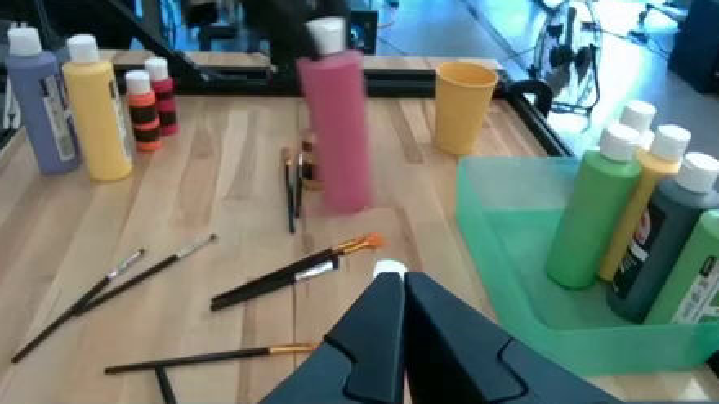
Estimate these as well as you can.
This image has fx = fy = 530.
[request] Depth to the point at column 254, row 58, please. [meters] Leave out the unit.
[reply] 0.914
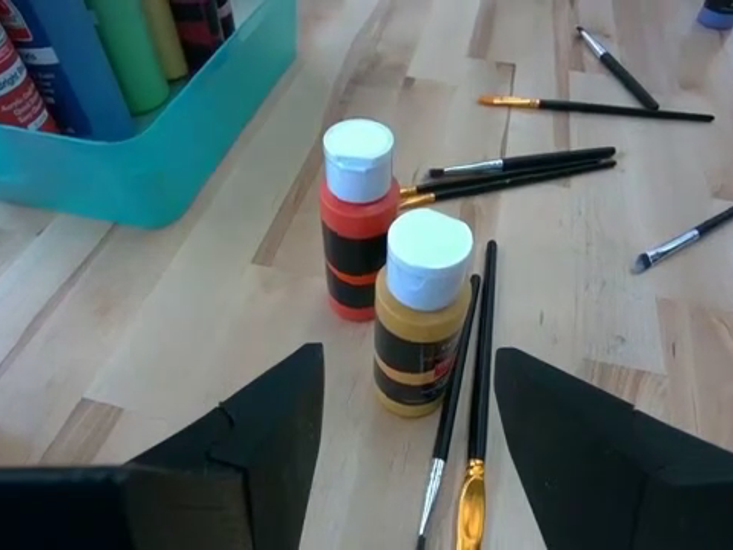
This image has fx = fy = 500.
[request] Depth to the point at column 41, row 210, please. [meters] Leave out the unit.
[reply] 0.311
